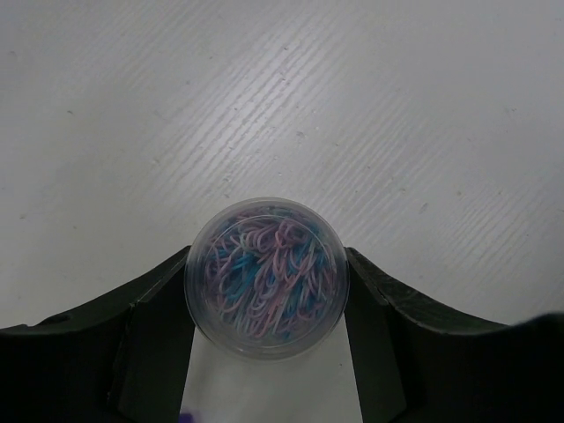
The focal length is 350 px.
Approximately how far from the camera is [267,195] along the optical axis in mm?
178

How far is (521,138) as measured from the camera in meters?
0.181

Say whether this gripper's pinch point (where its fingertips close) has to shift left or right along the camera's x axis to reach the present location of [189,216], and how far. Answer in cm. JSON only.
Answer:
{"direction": "left", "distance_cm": 4.3}

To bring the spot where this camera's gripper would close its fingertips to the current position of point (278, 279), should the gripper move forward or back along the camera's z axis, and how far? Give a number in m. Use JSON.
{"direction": "back", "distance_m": 0.029}

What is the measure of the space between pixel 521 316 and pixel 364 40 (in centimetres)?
16.7

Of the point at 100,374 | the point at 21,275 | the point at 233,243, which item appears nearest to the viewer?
the point at 100,374

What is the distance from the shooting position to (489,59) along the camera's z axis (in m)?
0.182

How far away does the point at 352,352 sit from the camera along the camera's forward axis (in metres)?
0.124

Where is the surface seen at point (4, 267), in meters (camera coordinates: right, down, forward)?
(-0.143, 0.026, 0.175)

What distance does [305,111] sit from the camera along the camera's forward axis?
0.179 m

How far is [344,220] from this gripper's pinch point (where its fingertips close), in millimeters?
48

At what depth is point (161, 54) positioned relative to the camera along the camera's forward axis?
17.9cm

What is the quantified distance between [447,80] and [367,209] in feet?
0.265

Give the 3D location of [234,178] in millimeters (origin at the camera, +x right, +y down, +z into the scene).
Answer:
(-26, -20, 178)

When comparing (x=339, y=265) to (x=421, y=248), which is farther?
(x=421, y=248)

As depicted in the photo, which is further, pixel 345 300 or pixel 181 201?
pixel 181 201

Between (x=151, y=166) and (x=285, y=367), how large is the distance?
124 mm

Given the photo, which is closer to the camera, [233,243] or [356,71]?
[233,243]

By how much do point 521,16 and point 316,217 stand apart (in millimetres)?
156

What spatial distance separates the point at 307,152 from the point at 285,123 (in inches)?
0.73

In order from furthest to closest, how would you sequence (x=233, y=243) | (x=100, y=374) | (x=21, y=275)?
(x=21, y=275) → (x=233, y=243) → (x=100, y=374)

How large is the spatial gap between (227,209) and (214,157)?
0.028 meters

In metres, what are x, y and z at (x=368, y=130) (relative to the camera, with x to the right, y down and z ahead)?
(0.044, -0.045, 0.180)

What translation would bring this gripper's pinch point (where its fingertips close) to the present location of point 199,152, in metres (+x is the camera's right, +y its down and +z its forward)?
(-0.038, -0.049, 0.028)

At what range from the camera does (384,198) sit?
0.587 feet

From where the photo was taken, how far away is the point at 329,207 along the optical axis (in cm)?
17.8

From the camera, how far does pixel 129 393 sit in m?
0.079
